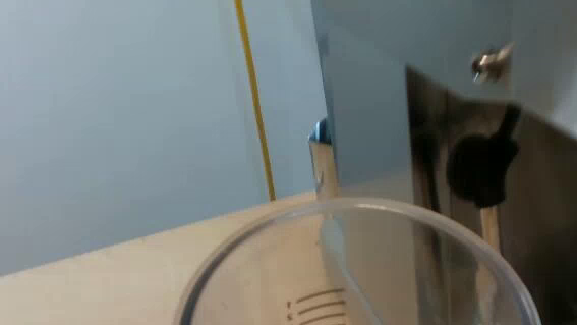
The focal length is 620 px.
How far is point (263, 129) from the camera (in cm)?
104.7
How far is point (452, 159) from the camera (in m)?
0.243
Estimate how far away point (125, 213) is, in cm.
104.5
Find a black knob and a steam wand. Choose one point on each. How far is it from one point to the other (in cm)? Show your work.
Black knob: pixel (484, 165), depth ≈ 24.0 cm
Steam wand: pixel (489, 231), depth ≈ 25.5 cm
Gap in the image plane ≈ 2.6 cm
Depth gap = 25.5 - 24.0 = 1.5 cm
Distance = √(gap in the image plane² + depth gap²) = √(2.6² + 1.5²) = 3.0 cm
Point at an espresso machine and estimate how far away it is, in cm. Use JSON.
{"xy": [569, 196], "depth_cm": 28.9}
